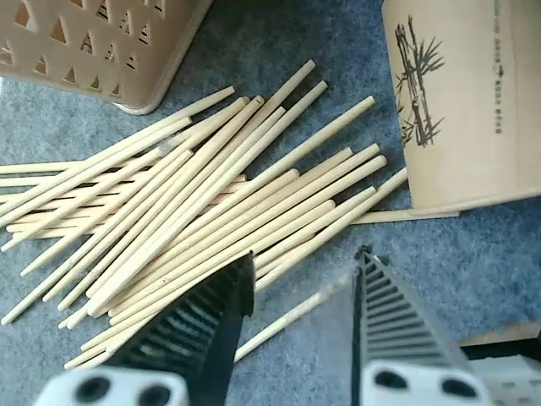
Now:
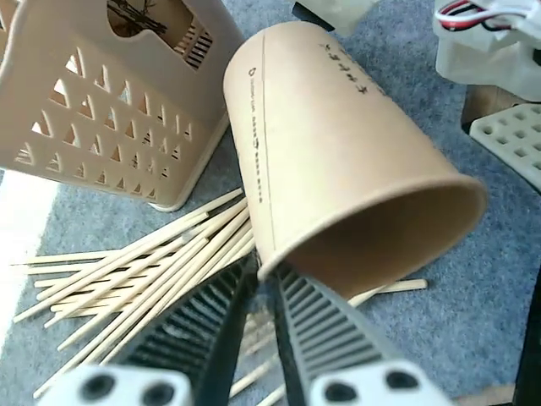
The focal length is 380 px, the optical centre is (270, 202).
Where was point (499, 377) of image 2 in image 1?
[529, 314]
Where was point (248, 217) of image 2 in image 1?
[243, 125]
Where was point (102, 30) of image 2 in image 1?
out of view
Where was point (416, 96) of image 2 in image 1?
out of view
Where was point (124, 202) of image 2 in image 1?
[81, 101]
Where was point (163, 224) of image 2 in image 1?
[134, 131]
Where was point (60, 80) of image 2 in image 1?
out of view
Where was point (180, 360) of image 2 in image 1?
on the gripper
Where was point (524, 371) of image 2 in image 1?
out of view
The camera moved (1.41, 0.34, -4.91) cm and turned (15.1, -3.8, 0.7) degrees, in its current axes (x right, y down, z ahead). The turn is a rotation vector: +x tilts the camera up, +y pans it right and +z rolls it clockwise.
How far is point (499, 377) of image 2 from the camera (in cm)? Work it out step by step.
In image 1: (529, 314)
Lens distortion: small
Without the rotation = (529, 314) rotated by (-15.1, 3.8, -0.7) degrees = (607, 441)
Disparity in x = 607 - 499 = 108 px
Pixels from centre = 607 - 270 = 337 px
Depth = (focal length * move right - pixels from centre * move ahead) / disparity = (380 * 1.41 - 337 * (-4.91)) / 108 = (535.8 - (-1654.67)) / 108 = 2190.47 / 108 = 20.3 cm
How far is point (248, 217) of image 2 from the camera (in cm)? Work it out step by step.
In image 1: (243, 125)
Lens distortion: small
Without the rotation = (243, 125) rotated by (-15.1, 3.8, -0.7) degrees = (268, 226)
Disparity in x = 268 - 248 = 20 px
Pixels from centre = 268 - 270 = -2 px
Depth = (focal length * move right - pixels from centre * move ahead) / disparity = (380 * 1.41 - (-2) * (-4.91)) / 20 = (535.8 - 9.82) / 20 = 525.98 / 20 = 26.3 cm
